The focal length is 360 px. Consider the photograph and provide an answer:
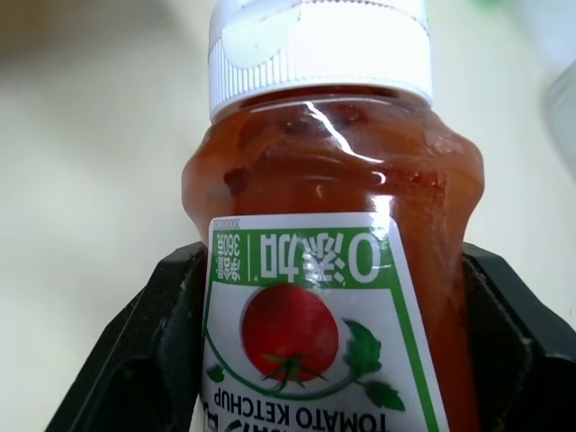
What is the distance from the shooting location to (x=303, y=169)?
0.200 feet

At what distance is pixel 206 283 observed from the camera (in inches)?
2.88

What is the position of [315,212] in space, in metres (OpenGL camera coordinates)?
(0.005, 0.000, -0.060)

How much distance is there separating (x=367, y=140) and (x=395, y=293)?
0.026m

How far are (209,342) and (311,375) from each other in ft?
0.072

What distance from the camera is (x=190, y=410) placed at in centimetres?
7.3

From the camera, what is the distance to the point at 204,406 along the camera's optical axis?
0.072 meters

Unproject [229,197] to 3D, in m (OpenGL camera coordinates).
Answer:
(-0.010, 0.003, -0.068)

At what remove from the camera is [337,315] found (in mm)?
60

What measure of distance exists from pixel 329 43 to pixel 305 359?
54 millimetres

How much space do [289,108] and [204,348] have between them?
0.049m

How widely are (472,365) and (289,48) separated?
68 millimetres

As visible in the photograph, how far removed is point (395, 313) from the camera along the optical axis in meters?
0.059

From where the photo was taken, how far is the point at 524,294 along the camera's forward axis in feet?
0.211

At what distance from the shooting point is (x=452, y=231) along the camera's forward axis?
6.4cm

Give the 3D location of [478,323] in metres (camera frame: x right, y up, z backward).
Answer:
(0.037, -0.021, -0.067)

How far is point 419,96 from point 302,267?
0.039 metres

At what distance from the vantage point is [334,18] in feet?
0.198
